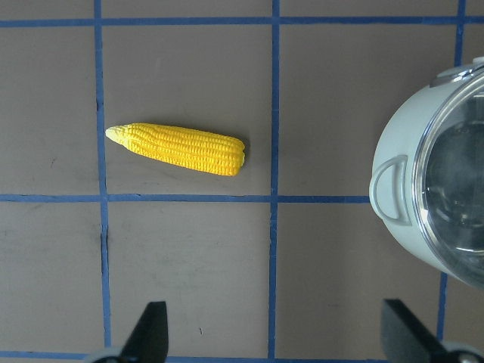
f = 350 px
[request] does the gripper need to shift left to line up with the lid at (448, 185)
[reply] Nope.
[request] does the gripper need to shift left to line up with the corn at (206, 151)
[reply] Yep.
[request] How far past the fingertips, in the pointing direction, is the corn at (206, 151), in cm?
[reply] Close to 28.3 cm.
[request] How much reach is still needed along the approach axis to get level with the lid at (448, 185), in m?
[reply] 0.273 m.
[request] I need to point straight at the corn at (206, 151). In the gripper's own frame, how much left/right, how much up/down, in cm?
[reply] The gripper should go 6.0 cm left and 6.7 cm up.
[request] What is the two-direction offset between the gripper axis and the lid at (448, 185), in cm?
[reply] To center the lid at (448, 185) on the tool axis, the gripper moves 23.8 cm right and 2.5 cm up.
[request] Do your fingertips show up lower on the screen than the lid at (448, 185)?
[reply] Yep.
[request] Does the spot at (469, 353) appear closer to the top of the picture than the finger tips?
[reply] Nope.
